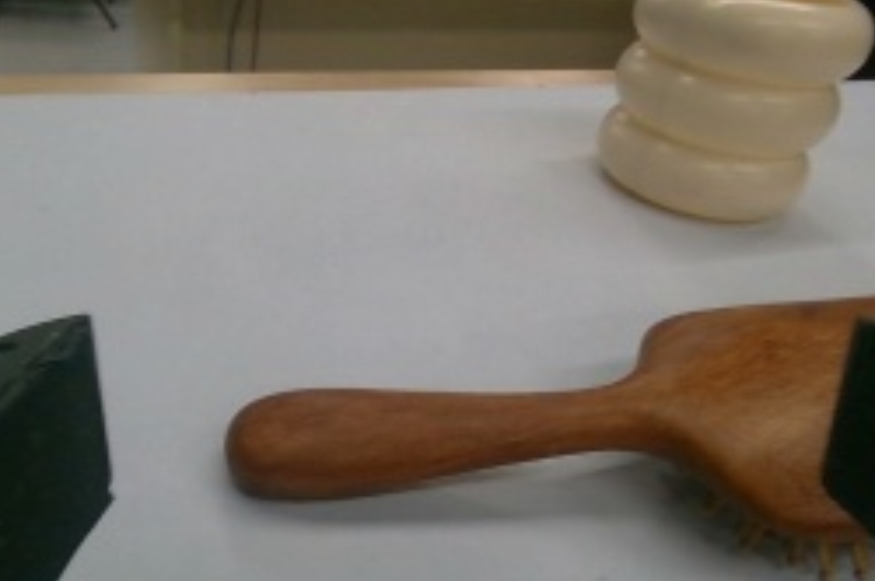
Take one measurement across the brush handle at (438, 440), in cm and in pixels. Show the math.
True size ≈ 10.4 cm
Opposite edges: (228, 447), (655, 433)
Size in pixels = √((655 − 228)² + (447 − 433)²) = 427 px
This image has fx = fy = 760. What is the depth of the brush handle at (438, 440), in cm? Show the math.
Depth = focal length × true size / size in pixels = 760 × 10.4 / 427 = 18.5 cm
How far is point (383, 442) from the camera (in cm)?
18.4
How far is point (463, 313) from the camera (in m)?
0.271
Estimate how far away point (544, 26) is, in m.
1.773
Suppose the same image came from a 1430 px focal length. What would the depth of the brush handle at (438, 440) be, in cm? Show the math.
Depth = focal length × true size / size in pixels = 1430 × 10.4 / 427 = 34.8 cm
